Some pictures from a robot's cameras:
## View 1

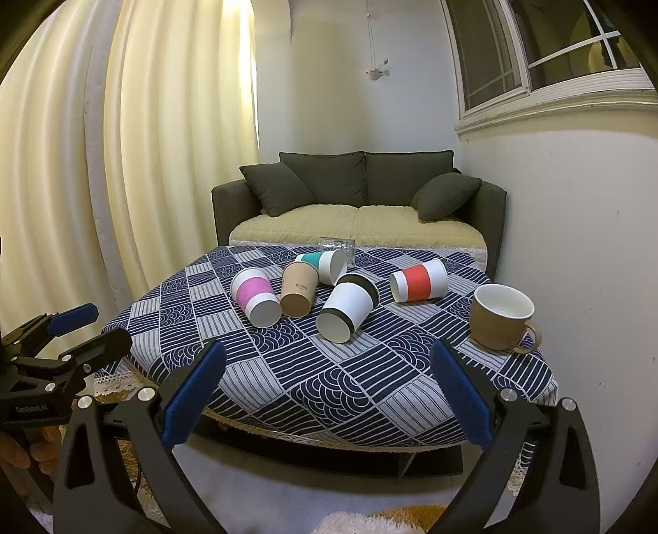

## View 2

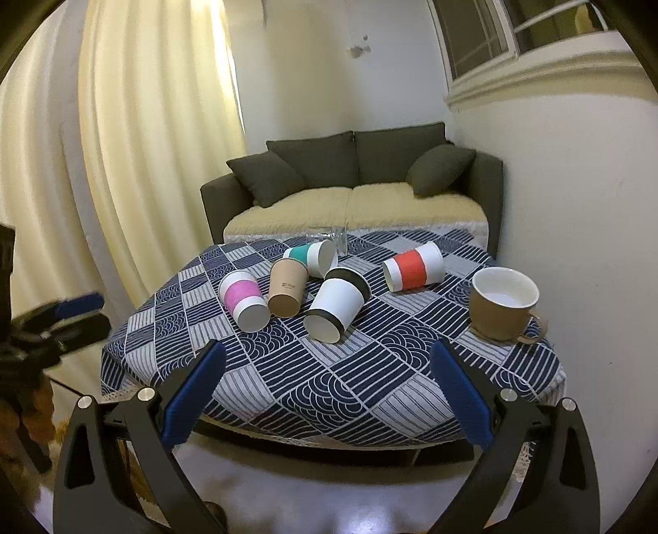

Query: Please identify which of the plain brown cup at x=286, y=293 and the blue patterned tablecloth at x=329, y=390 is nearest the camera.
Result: blue patterned tablecloth
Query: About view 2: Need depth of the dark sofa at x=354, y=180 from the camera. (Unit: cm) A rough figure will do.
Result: 138
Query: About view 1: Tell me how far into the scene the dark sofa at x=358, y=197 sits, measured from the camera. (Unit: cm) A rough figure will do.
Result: 144
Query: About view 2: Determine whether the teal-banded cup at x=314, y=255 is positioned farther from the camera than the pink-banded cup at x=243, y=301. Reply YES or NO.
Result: YES
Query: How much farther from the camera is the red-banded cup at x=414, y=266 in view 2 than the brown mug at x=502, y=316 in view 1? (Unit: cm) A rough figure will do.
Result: 12
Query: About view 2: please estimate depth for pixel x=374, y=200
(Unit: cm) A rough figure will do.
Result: 106
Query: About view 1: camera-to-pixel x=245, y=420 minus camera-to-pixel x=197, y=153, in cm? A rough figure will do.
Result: -85
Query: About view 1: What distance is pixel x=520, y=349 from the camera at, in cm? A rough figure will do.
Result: 27
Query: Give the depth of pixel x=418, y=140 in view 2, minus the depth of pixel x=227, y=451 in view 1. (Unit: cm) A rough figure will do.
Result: 65
